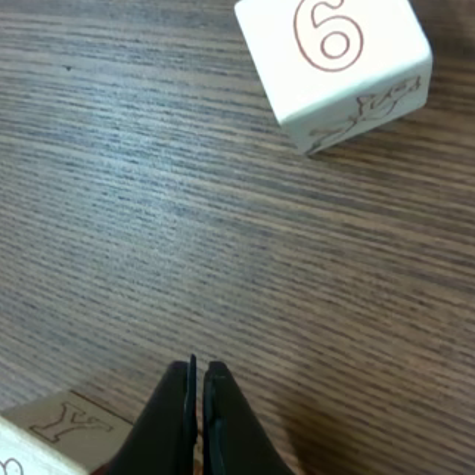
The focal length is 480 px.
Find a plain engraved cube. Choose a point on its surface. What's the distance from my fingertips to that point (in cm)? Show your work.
Where the fingertips would meet: at (197, 384), depth ≈ 9.5 cm
Plain engraved cube: at (337, 40), depth ≈ 9.2 cm
Ahead = object depth − fingertip depth = 9.2 − 9.5 = -0.3 cm
Right of the fingertips ≈ 2.7 cm
Down from the fingertips ≈ -6.7 cm
Distance = √(ahead² + right² + down²) = √((-0.3)² + 2.7² + (-6.7)²) = 7.2 cm
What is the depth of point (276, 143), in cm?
12.6
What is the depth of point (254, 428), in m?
0.066
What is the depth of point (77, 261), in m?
0.146
